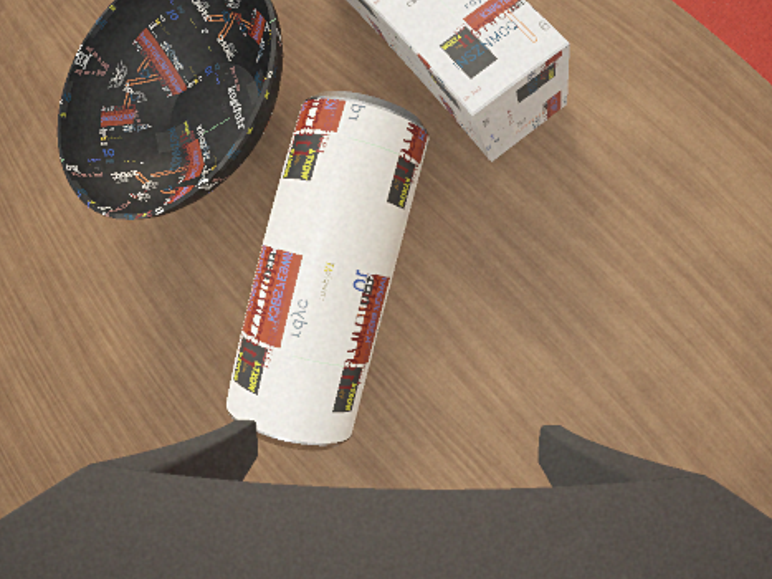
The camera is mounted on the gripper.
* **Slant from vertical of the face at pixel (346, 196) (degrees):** 65
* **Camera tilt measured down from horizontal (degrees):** 73
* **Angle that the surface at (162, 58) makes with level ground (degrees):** 48
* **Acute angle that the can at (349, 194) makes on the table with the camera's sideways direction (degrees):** 75
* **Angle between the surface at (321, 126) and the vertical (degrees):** 78
